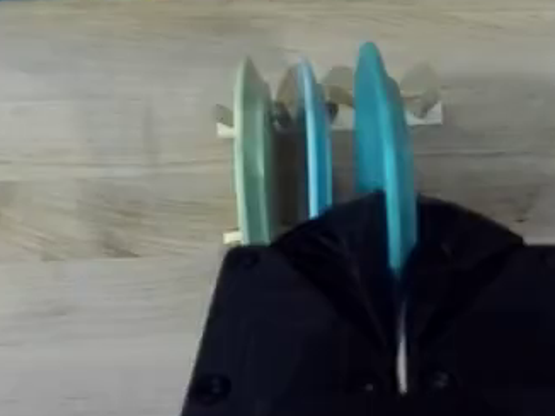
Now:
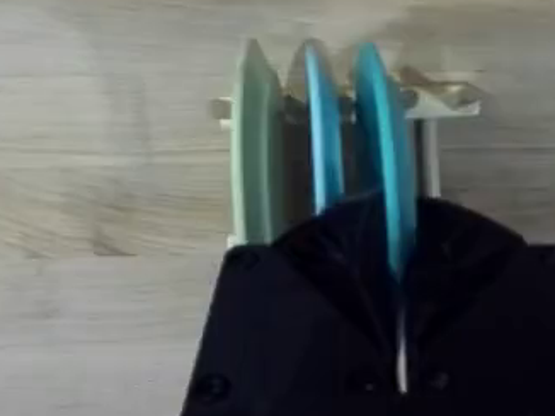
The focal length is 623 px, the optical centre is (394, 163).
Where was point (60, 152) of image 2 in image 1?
[76, 165]
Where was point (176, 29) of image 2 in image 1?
[180, 57]
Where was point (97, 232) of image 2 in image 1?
[108, 236]
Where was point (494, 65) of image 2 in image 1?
[456, 82]
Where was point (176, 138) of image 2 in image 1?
[179, 151]
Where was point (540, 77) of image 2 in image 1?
[495, 92]
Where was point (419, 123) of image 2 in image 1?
hidden
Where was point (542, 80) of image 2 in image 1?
[497, 95]
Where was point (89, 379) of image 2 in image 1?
[98, 372]
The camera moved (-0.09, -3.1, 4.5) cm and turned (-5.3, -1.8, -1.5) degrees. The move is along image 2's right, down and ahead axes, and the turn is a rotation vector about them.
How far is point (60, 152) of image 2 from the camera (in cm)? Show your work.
In image 1: (76, 165)
Lens distortion: small
With the camera's turn undone = (76, 165) rotated by (5.3, 1.8, 1.5) degrees = (100, 100)
Disparity in y = 100 − 152 = -52 px
Pixels from centre = 100 − 163 = -63 px
Depth = (focal length × move down − pixels from centre × move ahead) ÷ disparity = (623 × (-3.1) − (-63) × 4.5) ÷ (-52) = (-1931.3 − (-283.5)) ÷ (-52) = -1647.8 ÷ (-52) = 31.7 cm
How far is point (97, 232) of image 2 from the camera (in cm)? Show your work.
In image 1: (108, 236)
Lens distortion: small
With the camera's turn undone = (108, 236) rotated by (5.3, 1.8, 1.5) degrees = (132, 170)
Disparity in y = 170 − 232 = -62 px
Pixels from centre = 170 − 163 = 7 px
Depth = (focal length × move down − pixels from centre × move ahead) ÷ disparity = (623 × (-3.1) − 7 × 4.5) ÷ (-62) = (-1931.3 − 31.5) ÷ (-62) = -1962.8 ÷ (-62) = 31.7 cm
